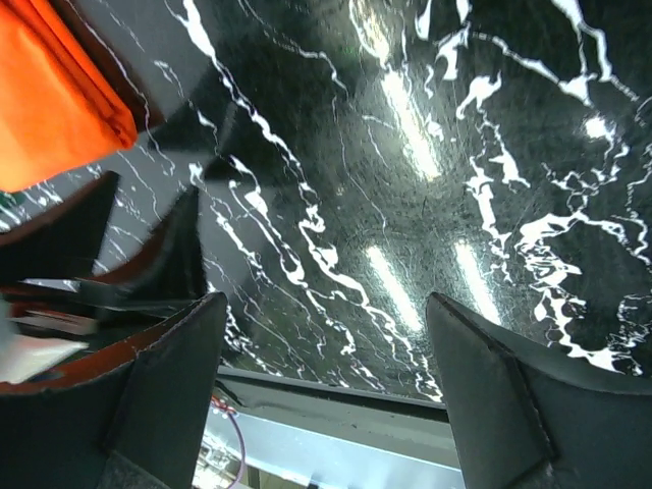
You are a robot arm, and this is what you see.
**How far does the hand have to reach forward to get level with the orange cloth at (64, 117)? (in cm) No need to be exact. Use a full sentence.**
Along the tool axis, the orange cloth at (64, 117) sits beyond the tool tip by 14 cm.

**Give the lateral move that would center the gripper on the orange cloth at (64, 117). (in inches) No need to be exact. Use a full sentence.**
The TCP must translate sideways to align with the orange cloth at (64, 117), by 6 in left.

